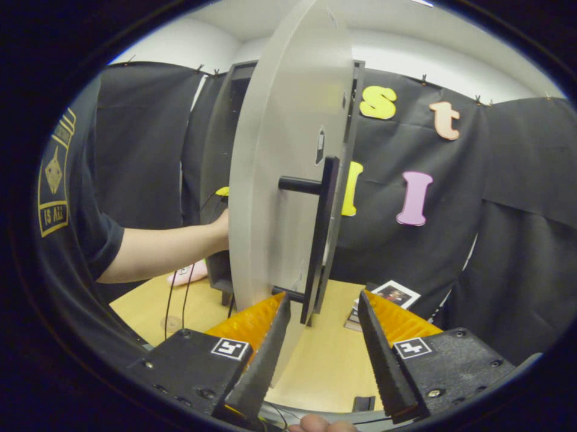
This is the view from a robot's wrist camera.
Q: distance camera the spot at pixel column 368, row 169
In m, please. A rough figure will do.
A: Around 0.85 m
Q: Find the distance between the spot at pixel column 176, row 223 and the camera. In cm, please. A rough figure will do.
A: Around 99 cm
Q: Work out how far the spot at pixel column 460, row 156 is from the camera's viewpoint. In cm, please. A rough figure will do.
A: Around 67 cm
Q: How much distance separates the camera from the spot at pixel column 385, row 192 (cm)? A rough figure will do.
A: Around 84 cm
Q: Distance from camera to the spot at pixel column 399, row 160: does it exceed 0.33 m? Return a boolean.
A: True
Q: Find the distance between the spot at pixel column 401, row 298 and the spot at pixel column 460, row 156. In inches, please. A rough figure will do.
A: Around 34 in
